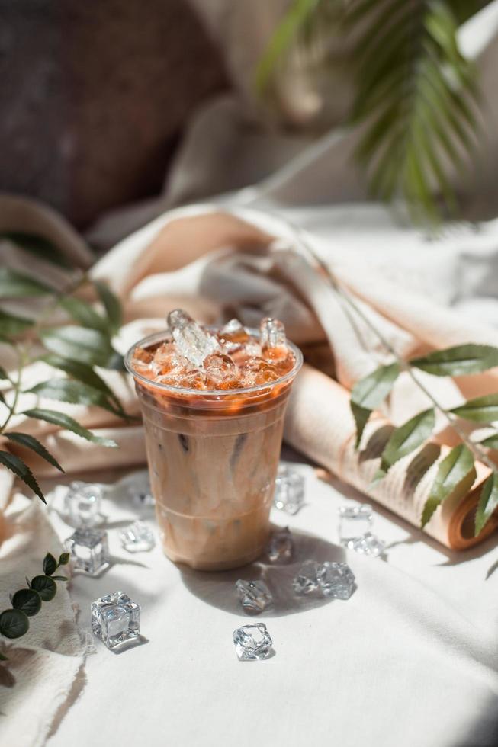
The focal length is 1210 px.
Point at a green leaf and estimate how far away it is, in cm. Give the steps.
Position in the image: (69, 425)
Opposite edges: (24, 410), (117, 446)
Span in pixels = √((117 - 24)² + (446 - 410)²) = 100 px
True span ≈ 5.5 cm
Depth = focal length · true span / span in pixels = 1210 · 5.5 / 100 = 66.5 cm
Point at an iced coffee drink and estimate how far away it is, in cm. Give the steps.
Position in the image: (213, 433)
Opposite edges: (213, 568), (215, 330)
Span in pixels = √((215 - 213)² + (568 - 330)²) = 238 px
True span ≈ 12.7 cm
Depth = focal length · true span / span in pixels = 1210 · 12.7 / 238 = 64.6 cm
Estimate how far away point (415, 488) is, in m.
0.683
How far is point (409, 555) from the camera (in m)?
0.681
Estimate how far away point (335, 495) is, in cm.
74.1
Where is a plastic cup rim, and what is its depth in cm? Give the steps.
Position in the image: (208, 392)
Opposite edges: (124, 364), (295, 373)
Span in pixels = √((295 - 124)² + (373 - 364)²) = 171 px
True span ≈ 9.0 cm
Depth = focal length · true span / span in pixels = 1210 · 9.0 / 171 = 63.7 cm
